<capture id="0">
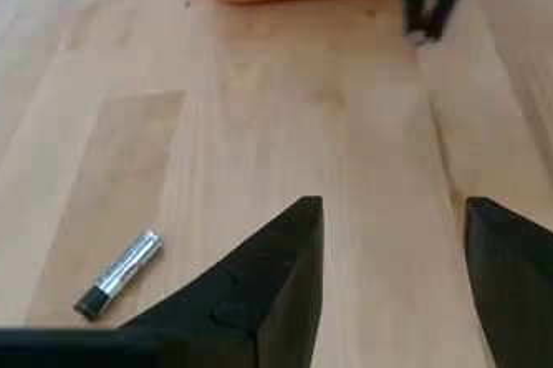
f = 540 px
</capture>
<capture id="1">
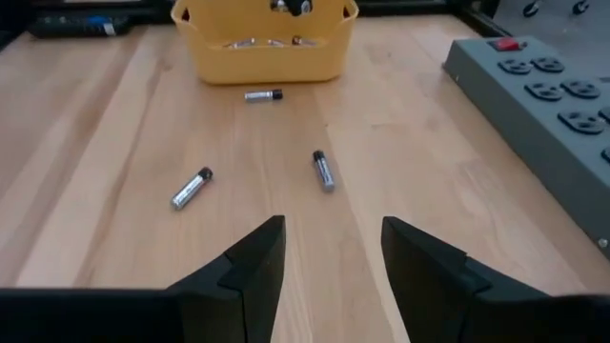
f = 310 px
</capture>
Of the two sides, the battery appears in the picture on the left.
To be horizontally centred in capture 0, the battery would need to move right.
